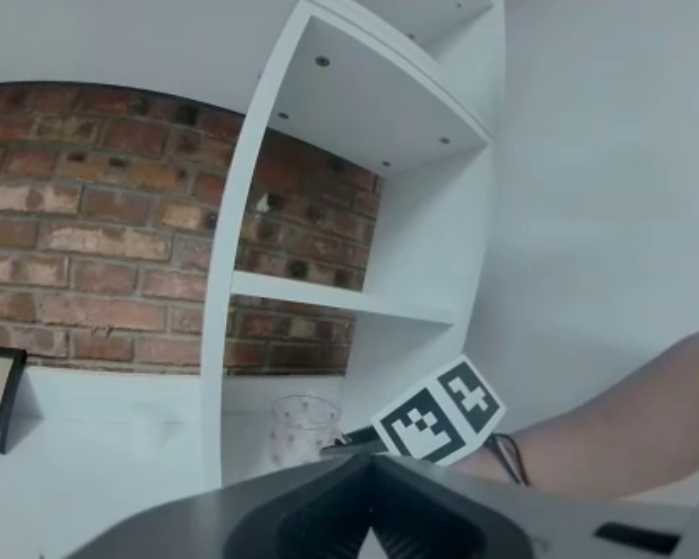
Input: Determine whether the spot at pixel (281, 168) is positioned at a distance of less than 0.33 m from the camera. Return a boolean.
Output: False
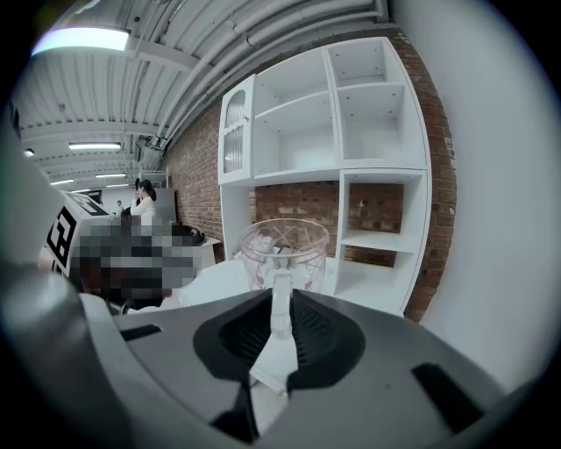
Input: Determine whether the handle at pixel (281, 295) is positioned at a distance of less than 0.22 m from the camera. Return a boolean.
Output: True
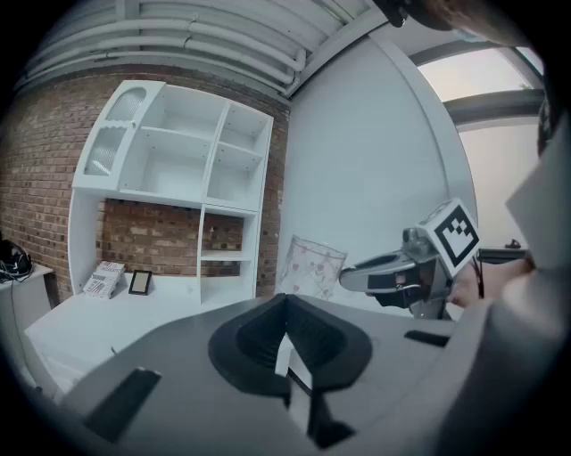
Input: Determine whether the spot at pixel (269, 158) is positioned at a distance of less than 0.7 m from the camera. Return a boolean.
Output: False
